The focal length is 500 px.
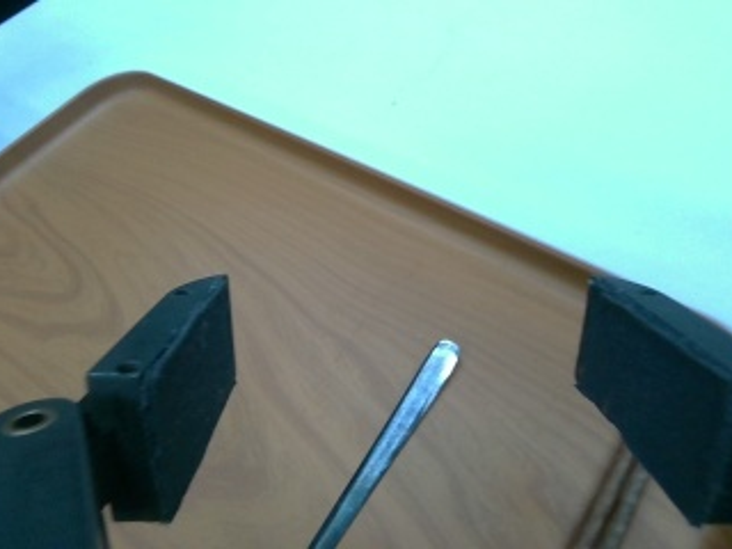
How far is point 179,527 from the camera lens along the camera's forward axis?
16.7 cm

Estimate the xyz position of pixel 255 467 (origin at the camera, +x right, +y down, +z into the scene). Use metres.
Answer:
(-0.039, 0.068, 0.174)

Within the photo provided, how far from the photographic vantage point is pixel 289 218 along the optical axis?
0.233 m

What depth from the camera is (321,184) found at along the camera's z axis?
24.1cm

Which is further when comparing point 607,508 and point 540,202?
point 540,202

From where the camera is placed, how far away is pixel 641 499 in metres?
0.147

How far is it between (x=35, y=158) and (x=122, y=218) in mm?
92

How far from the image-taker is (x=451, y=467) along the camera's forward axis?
0.162m

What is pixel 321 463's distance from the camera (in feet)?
0.558

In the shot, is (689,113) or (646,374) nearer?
(646,374)

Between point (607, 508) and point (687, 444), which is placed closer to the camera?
point (687, 444)

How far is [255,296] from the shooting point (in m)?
0.213

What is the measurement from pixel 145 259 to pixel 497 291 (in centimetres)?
16.3

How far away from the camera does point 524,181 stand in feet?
0.732

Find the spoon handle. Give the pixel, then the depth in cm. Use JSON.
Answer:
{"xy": [390, 440], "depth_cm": 17.0}

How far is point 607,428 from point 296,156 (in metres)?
0.182

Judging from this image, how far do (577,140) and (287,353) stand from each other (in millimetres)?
163

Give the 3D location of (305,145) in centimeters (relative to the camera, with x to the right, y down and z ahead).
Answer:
(-3.0, -6.4, 24.4)
